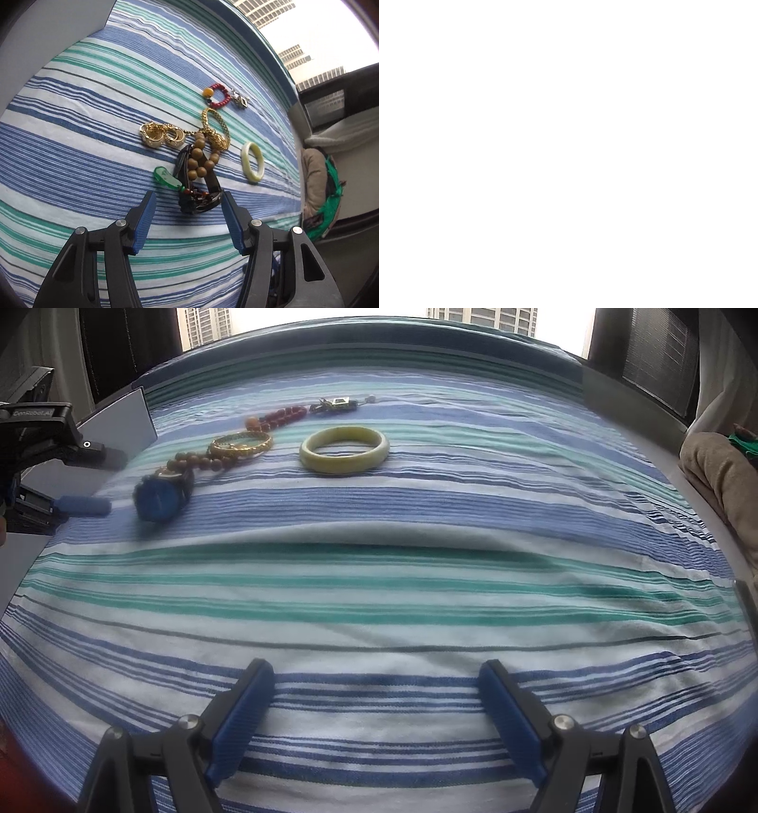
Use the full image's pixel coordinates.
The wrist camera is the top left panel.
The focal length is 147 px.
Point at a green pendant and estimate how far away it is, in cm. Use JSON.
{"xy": [166, 177], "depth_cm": 13.5}
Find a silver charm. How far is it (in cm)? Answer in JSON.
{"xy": [240, 99], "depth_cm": 28.1}
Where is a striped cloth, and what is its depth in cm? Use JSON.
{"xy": [71, 142], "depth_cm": 9.8}
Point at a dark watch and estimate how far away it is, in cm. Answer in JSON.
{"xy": [199, 204], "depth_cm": 12.9}
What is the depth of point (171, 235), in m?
0.14
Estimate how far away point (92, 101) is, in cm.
11.6
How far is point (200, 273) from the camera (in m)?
0.14
